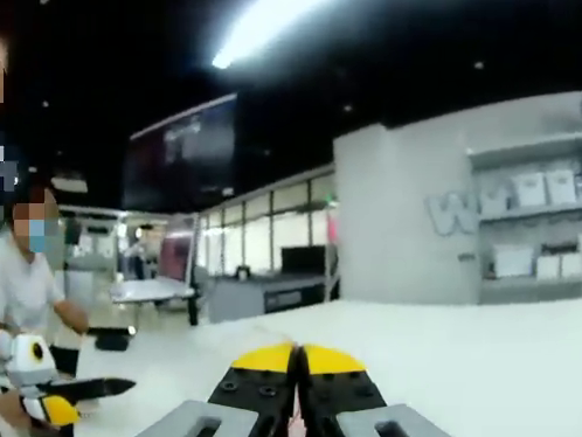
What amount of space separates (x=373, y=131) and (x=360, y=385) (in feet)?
10.894

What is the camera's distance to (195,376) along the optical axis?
0.387 metres

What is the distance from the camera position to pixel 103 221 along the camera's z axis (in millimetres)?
4842

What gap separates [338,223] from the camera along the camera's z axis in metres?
3.130

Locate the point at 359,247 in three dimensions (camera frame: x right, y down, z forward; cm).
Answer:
(82.9, 34.3, 291.1)

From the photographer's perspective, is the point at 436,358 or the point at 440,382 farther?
the point at 436,358

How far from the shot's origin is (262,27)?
5.388ft

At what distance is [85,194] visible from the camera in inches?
174.69

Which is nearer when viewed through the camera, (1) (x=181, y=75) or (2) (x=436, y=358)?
(2) (x=436, y=358)

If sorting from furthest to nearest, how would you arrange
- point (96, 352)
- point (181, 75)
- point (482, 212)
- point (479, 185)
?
point (181, 75)
point (479, 185)
point (482, 212)
point (96, 352)

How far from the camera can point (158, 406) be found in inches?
10.21

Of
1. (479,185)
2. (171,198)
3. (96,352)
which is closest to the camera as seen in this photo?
(96,352)

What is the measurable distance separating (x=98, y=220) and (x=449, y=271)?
695.6 cm

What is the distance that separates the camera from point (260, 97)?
8.969ft

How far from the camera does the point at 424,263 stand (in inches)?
94.55

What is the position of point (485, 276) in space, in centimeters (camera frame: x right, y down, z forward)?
(186.8, 52.8, 178.7)

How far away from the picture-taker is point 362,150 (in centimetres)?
303.8

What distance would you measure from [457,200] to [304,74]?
2142mm

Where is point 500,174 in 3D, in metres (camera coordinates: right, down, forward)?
(2.092, -0.473, 1.789)

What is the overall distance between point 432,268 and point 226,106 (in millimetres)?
2529

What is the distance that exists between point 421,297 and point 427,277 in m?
0.228

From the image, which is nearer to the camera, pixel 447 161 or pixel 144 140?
pixel 144 140

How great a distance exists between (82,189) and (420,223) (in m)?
6.533
